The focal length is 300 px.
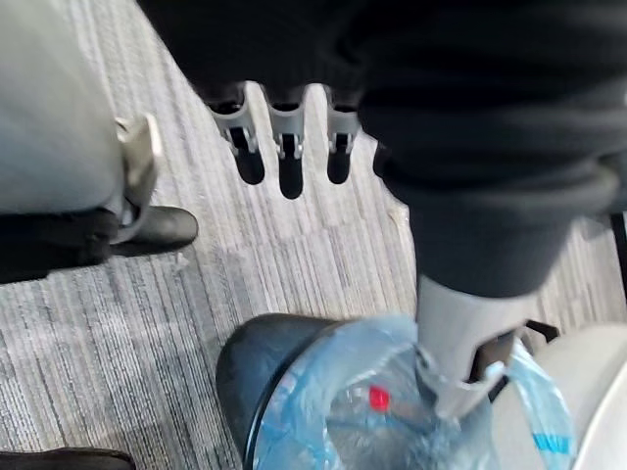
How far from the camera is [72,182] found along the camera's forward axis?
0.391 ft

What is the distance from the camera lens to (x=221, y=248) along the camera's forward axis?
1.516 ft

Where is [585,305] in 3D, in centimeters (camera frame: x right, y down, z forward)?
(98.4, 23.4, 110.5)

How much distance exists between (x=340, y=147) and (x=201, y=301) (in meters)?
0.372

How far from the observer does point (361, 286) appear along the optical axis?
23.04 inches

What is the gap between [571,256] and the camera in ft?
3.551

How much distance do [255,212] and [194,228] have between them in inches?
3.94

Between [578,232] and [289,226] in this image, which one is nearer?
[289,226]

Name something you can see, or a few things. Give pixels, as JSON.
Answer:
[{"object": "small dark bin", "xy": [245, 362]}]

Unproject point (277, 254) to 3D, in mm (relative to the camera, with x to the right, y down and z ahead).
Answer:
(-77, 19, 505)

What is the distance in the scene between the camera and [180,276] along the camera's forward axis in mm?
430

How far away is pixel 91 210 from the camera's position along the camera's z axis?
0.145 meters

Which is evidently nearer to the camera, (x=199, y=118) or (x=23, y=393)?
(x=23, y=393)

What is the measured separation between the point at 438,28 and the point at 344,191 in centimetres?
55.1

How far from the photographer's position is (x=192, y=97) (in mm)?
461

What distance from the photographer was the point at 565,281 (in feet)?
3.385

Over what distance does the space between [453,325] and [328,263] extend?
48.6cm

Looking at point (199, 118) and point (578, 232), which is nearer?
point (199, 118)
